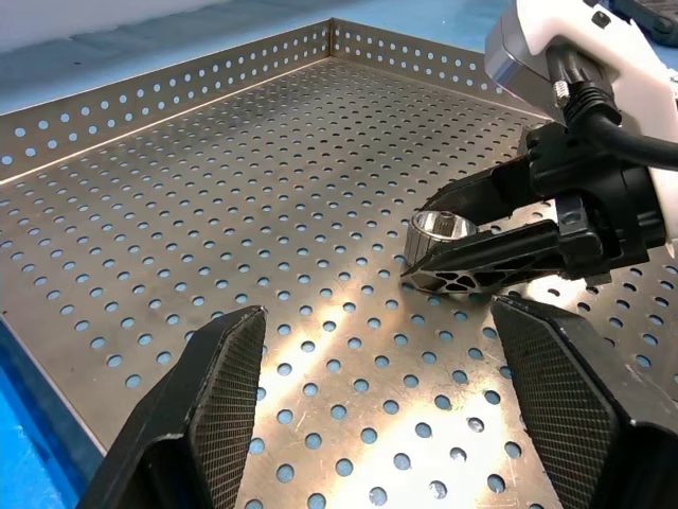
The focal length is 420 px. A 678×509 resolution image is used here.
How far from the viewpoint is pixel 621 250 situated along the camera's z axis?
0.158 meters

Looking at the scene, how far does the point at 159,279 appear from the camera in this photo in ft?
0.777

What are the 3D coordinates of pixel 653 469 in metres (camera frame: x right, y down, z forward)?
(0.045, 0.030, 0.059)

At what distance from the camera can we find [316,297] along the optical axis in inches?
9.02

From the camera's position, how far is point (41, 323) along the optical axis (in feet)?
0.690

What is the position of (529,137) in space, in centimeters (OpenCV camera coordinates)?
(8.8, -5.6, 19.3)

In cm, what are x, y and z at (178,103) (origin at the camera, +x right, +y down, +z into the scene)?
(-14.5, -14.0, 37.3)

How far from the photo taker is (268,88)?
428mm

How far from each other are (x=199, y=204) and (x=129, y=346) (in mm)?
117

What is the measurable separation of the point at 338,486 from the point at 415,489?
1.22 inches

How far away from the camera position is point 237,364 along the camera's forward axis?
84 millimetres

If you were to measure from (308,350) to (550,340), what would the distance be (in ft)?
0.471

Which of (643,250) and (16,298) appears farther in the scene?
(16,298)

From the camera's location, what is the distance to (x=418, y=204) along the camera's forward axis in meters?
0.292

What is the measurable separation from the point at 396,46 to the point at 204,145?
0.237 metres

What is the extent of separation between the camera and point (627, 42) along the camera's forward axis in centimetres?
13.9

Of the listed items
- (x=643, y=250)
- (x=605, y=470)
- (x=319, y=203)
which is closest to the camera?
(x=605, y=470)

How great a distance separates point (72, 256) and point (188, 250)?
6.7cm

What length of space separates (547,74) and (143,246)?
23.0 cm

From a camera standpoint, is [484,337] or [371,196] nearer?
[484,337]

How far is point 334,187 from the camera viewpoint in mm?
309

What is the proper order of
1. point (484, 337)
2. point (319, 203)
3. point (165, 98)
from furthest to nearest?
point (165, 98) → point (319, 203) → point (484, 337)

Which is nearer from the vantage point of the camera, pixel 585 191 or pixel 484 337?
pixel 585 191
